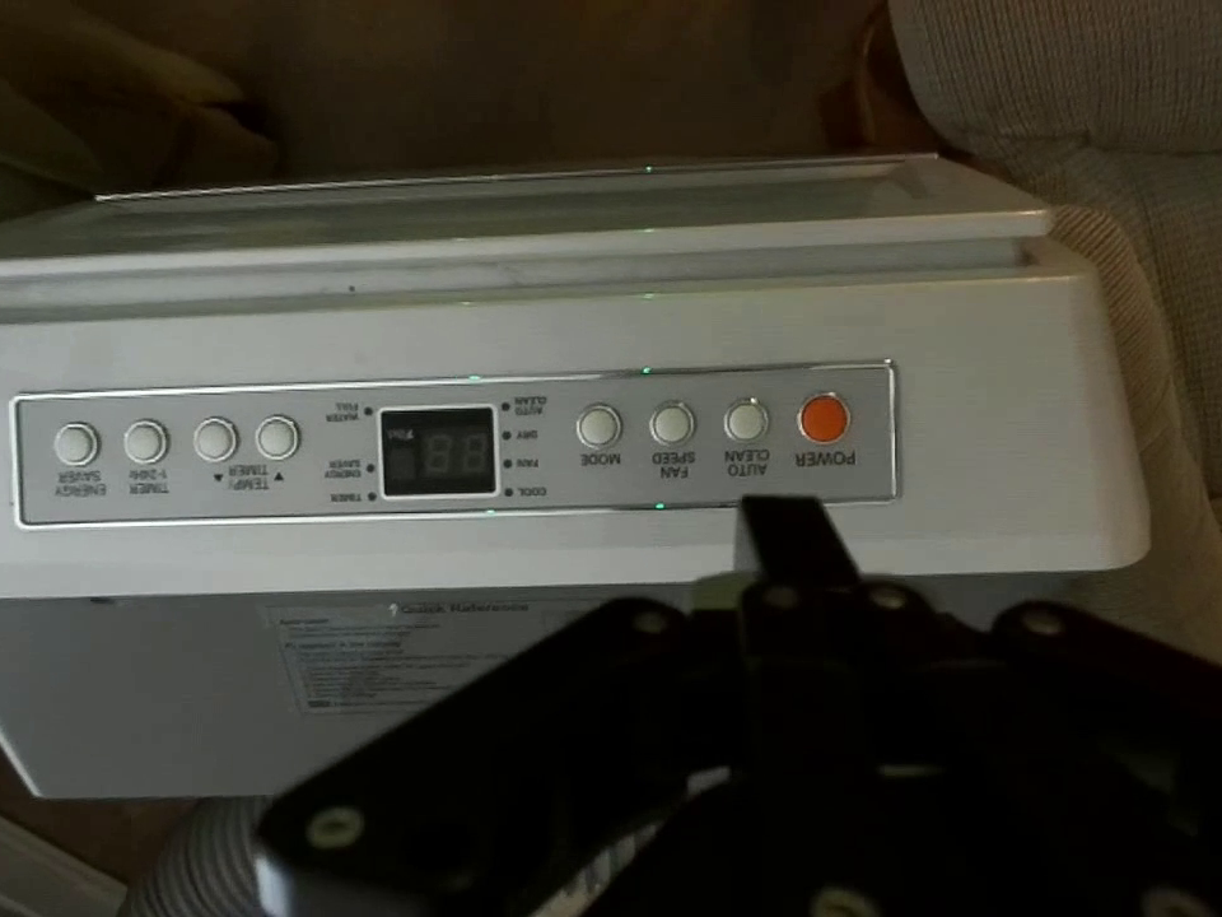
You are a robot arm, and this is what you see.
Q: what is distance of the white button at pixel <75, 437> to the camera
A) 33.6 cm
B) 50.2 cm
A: A
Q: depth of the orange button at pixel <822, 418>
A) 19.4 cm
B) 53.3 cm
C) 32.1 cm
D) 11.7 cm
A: C
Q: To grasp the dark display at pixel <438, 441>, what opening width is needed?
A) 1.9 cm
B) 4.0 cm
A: B
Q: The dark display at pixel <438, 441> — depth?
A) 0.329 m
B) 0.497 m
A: A
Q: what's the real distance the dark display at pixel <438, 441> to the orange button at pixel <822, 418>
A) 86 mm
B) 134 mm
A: B
